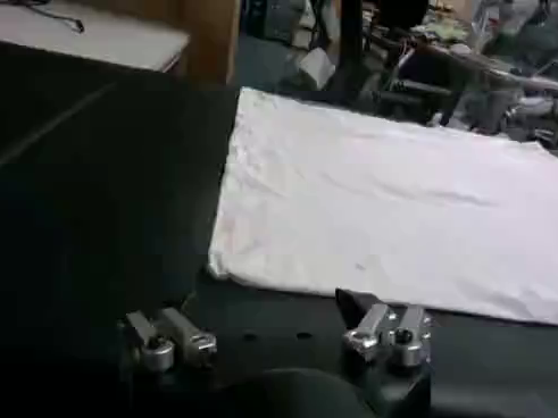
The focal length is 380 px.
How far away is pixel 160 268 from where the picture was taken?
0.881ft

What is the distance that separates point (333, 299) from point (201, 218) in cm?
13.0

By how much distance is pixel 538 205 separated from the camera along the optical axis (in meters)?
0.500

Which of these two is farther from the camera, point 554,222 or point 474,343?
point 554,222

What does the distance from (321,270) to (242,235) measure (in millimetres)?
71

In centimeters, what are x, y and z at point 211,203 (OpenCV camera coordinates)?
(-6.3, -0.5, 34.8)

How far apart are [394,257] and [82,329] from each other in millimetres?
256

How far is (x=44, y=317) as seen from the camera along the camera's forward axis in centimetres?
21.4

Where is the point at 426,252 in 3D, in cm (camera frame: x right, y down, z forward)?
(13.6, 4.1, 35.8)

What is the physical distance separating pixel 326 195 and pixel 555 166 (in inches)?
18.09

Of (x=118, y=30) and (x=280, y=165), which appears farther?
(x=118, y=30)

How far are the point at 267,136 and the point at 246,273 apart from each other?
256 mm

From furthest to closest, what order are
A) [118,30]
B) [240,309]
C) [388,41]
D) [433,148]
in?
[388,41] > [118,30] > [433,148] > [240,309]

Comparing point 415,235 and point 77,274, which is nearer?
point 77,274

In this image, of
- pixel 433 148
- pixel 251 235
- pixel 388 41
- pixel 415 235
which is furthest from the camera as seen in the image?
pixel 388 41

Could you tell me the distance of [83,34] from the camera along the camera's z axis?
741 millimetres

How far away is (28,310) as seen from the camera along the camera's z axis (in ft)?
0.706

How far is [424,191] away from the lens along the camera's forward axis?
462mm

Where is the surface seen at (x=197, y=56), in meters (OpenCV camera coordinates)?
(-0.269, -0.499, 1.206)

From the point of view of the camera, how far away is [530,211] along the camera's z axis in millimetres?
479

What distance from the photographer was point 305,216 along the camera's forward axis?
36.2cm

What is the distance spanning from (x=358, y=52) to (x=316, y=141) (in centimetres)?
133.7

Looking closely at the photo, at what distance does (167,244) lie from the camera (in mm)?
290
